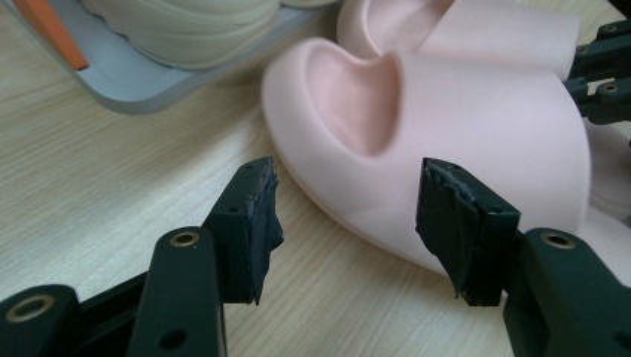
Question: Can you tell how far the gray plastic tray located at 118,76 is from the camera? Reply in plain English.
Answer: 163 millimeters from the camera.

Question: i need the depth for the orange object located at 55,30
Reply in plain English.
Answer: The depth is 143 millimeters.

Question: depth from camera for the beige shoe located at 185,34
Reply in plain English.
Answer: I'd estimate 153 millimeters.

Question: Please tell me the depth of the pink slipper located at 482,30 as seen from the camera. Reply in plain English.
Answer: 187 millimeters or so.

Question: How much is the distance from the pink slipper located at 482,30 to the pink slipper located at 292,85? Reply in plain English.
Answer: That's roughly 121 millimeters.

